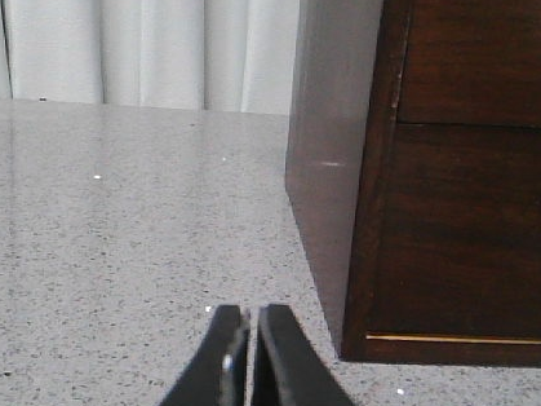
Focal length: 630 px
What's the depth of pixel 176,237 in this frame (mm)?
About 419 mm from the camera.

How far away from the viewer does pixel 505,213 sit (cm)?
Close to 28 cm.

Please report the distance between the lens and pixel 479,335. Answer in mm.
I'd estimate 305 mm.

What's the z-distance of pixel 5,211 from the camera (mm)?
Pixel 5,211 sits about 439 mm away.

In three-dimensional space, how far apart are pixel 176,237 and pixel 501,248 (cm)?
Best guess: 21 cm.

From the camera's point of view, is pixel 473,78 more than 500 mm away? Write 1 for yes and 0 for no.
0

